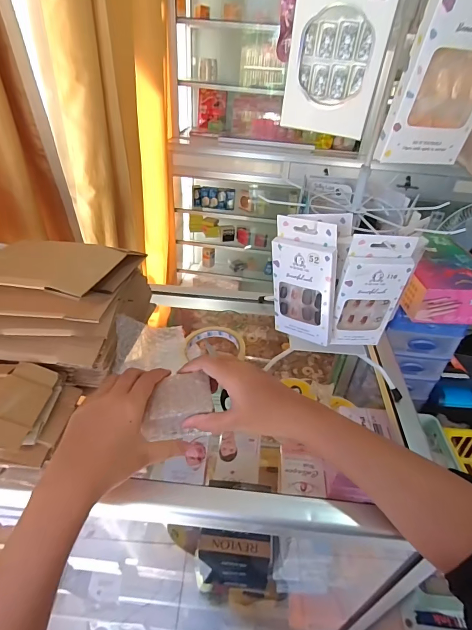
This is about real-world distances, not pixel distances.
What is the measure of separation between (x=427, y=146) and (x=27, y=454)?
46.6cm

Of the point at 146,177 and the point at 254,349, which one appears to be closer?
the point at 146,177

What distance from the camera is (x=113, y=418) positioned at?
336 mm

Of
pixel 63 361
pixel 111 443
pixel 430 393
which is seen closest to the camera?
pixel 111 443

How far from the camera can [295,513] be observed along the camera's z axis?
36.1 centimetres

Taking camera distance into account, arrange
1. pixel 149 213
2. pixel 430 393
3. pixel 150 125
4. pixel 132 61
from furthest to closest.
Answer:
pixel 149 213 → pixel 150 125 → pixel 132 61 → pixel 430 393

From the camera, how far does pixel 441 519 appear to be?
30.9 centimetres

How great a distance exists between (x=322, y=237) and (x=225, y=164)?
1554mm

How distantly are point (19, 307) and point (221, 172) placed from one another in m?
1.519

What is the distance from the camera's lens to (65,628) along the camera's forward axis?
0.884m

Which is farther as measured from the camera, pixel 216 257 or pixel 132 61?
pixel 216 257

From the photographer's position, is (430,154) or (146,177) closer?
(430,154)

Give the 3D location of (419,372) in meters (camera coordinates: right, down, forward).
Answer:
(0.351, 0.110, 0.678)

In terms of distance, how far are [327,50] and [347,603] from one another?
0.705 meters

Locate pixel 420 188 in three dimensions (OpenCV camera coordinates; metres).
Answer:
(0.850, -0.583, 1.631)

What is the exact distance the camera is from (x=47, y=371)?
412 mm

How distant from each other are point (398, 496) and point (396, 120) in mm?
321

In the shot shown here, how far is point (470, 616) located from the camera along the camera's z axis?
0.286 metres

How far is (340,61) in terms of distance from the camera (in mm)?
268

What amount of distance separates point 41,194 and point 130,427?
0.768 m

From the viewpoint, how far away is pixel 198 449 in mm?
618

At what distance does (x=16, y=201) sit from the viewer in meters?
0.781

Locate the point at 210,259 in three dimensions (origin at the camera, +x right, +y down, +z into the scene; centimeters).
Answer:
(-14.6, -32.2, 206.5)
